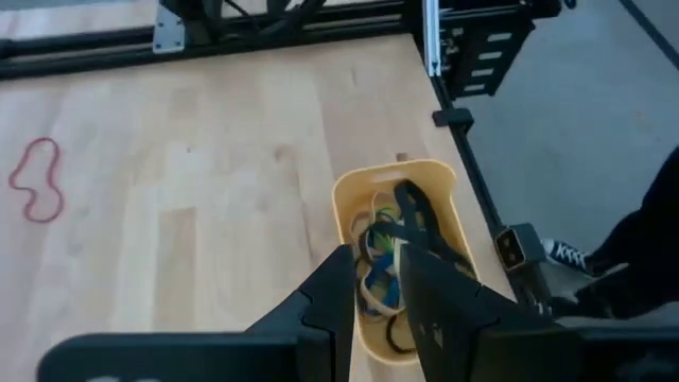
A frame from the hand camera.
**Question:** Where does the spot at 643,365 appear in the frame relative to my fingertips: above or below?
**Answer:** below

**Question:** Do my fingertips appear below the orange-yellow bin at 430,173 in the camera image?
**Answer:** yep

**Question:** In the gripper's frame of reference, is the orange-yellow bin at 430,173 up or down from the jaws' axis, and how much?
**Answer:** down 5.7 cm

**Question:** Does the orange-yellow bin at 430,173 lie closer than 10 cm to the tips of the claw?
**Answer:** nope

